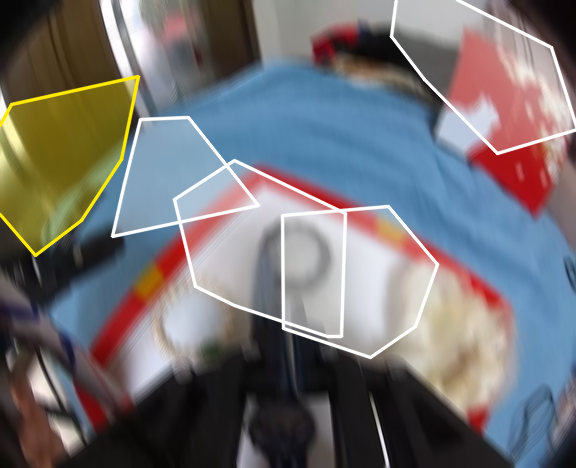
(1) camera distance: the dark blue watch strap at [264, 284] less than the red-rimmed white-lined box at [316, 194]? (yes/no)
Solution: Yes
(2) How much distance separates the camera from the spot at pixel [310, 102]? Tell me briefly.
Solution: Looks like 32.8 centimeters.
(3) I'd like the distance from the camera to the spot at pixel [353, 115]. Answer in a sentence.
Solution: It's about 29.6 centimeters away.
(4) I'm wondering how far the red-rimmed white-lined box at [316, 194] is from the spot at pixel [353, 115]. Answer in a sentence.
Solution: I get 22.5 centimeters.
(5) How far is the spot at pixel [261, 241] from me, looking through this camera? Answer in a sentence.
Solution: I'd say 17.5 centimeters.
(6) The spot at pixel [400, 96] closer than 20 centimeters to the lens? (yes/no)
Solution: No
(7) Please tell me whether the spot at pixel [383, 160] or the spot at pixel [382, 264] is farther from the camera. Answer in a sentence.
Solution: My answer is the spot at pixel [383, 160].
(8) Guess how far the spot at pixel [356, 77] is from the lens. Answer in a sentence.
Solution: It's 37.3 centimeters away.
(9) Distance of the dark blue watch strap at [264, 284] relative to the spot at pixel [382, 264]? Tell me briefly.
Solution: Around 9.0 centimeters, point to point.
